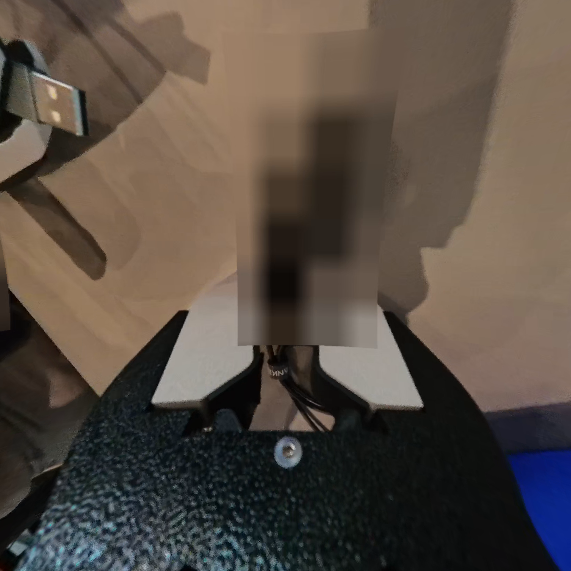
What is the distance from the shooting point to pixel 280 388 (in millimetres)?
197

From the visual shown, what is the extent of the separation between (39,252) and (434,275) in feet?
0.98

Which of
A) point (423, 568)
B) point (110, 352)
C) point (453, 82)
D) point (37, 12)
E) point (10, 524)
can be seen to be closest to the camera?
point (423, 568)

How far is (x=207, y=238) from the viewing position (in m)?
0.16

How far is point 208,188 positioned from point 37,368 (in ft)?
0.92

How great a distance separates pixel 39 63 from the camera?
0.07 meters

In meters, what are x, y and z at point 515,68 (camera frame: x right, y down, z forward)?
(0.088, -0.083, 0.091)

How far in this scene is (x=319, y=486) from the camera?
45 millimetres

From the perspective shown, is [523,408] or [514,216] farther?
[523,408]

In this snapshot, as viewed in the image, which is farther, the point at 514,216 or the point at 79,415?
the point at 79,415

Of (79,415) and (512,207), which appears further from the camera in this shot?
(79,415)

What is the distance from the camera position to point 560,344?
127 mm

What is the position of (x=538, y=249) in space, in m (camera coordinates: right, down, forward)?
(0.119, -0.017, 0.113)

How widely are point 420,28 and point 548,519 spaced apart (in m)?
0.24

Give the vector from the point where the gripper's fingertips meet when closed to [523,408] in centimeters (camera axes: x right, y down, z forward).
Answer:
(14.7, 8.5, 0.4)

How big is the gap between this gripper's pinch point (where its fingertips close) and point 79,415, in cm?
33.6

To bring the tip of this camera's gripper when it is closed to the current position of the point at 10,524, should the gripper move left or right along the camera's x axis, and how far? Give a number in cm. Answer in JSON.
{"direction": "left", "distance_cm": 40.4}

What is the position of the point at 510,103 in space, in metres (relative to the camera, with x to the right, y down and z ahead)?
(0.089, -0.072, 0.095)

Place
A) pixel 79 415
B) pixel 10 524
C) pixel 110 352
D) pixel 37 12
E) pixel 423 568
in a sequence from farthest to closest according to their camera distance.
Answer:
pixel 10 524 > pixel 79 415 > pixel 110 352 > pixel 37 12 > pixel 423 568

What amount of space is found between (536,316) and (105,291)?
29.3cm

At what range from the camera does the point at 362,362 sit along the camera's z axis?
7.4cm

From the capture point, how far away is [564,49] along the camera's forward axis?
8.6 cm

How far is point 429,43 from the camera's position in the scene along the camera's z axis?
94mm

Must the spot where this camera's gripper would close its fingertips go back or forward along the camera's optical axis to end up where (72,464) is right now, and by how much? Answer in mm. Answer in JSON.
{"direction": "back", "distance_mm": 93}

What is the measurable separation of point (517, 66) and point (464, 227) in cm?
6.1

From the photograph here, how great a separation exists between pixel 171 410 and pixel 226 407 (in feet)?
0.05

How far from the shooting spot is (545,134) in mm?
96
